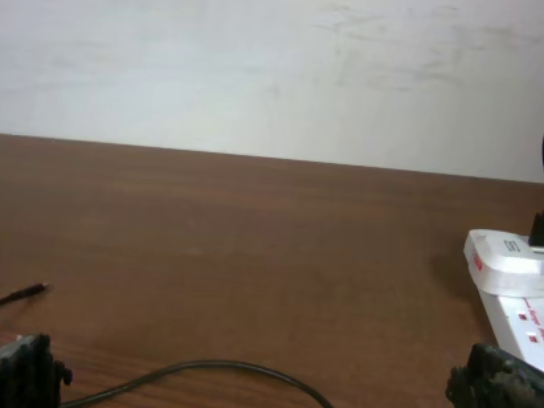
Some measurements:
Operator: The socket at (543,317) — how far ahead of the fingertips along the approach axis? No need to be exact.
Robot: around 18 centimeters
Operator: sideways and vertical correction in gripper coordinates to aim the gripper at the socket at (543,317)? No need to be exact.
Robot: 21 centimeters right, 14 centimeters down
